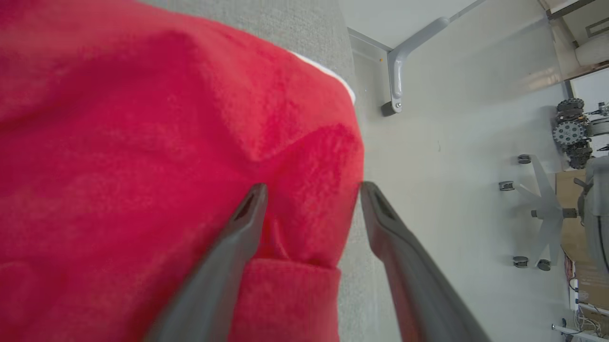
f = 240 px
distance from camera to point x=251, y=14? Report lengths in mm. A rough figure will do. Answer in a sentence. Seen from the camera, point x=251, y=14 lies at a depth of 170 millimetres.
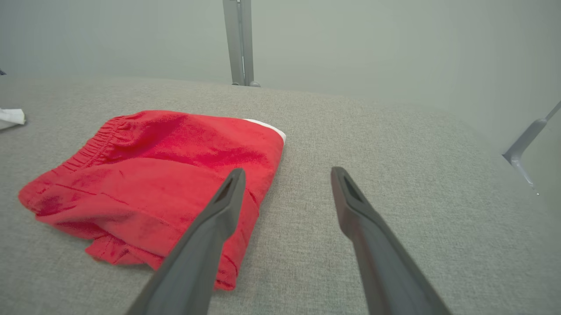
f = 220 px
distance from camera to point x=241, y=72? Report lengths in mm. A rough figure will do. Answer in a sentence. Seen from the camera, point x=241, y=72 lies at a depth of 654 millimetres.
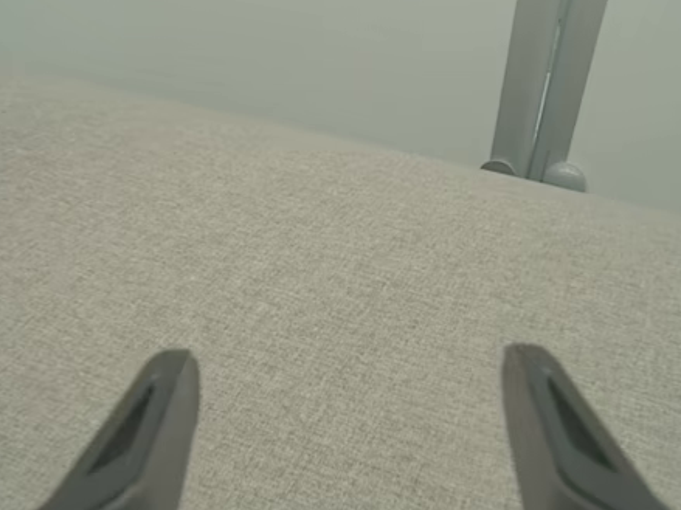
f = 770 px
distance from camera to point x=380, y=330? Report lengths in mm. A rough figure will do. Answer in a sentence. Seen from the camera, point x=380, y=330 lies at a depth of 283 millimetres.
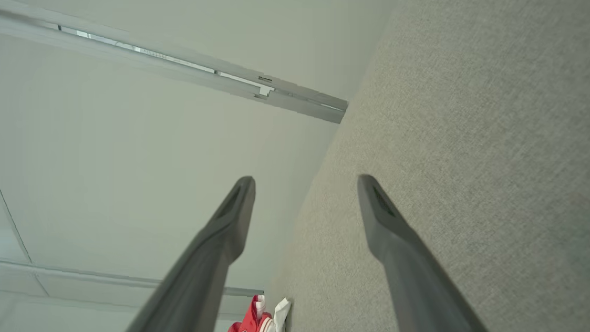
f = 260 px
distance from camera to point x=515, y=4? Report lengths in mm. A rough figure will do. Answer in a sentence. Seen from the camera, point x=515, y=4 lies at a depth of 164 millimetres.
